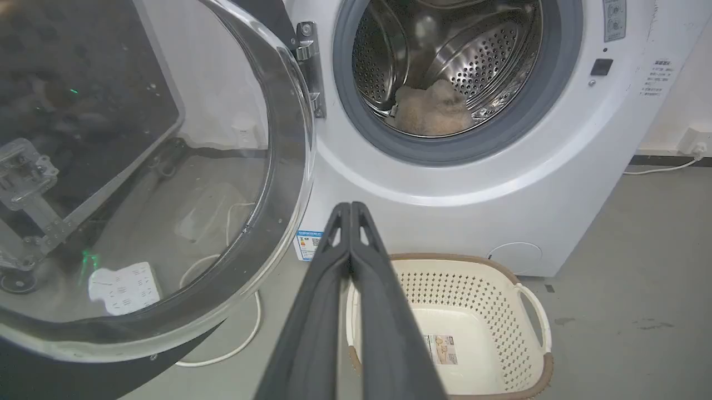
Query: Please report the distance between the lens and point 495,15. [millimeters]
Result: 592mm
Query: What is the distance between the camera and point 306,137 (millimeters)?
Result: 273mm
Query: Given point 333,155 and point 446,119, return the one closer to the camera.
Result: point 333,155
